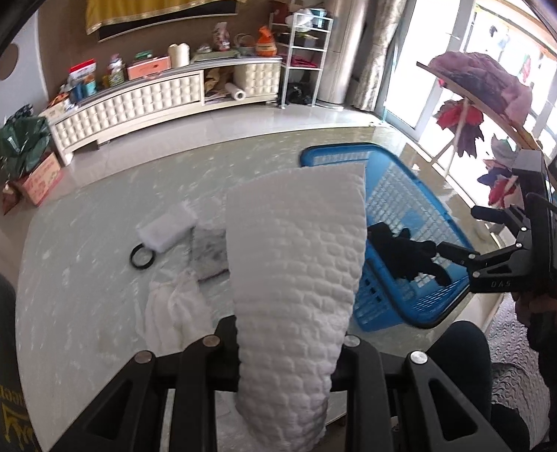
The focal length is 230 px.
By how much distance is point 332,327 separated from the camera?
0.068 meters

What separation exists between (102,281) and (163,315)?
135 millimetres

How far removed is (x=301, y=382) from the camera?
0.190 ft

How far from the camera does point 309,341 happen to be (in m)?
0.064

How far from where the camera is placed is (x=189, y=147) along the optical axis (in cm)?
117.5

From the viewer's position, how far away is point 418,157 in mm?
597

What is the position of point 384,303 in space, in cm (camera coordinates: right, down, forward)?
(10.4, 7.5, 19.6)

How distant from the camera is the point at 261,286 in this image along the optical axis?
76 millimetres

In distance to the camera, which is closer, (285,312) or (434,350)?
(285,312)

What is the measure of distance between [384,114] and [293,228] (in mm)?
2142

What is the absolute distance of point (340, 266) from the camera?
7.7 cm

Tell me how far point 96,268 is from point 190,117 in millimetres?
1423

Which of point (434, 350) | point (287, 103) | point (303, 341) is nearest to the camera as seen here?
point (303, 341)

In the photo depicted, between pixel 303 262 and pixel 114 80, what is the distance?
1.517 metres

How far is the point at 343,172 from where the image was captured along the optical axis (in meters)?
0.094

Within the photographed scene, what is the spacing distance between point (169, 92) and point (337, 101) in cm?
133.0

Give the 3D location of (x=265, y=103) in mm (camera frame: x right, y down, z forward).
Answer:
(-98, -962, 1605)

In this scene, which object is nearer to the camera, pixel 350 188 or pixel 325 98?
pixel 350 188

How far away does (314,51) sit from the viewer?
1.356 m

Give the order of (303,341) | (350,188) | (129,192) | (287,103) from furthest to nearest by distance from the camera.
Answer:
(287,103), (129,192), (350,188), (303,341)

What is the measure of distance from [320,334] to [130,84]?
5.009 ft

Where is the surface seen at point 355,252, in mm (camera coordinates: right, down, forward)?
(28, 10, 80)
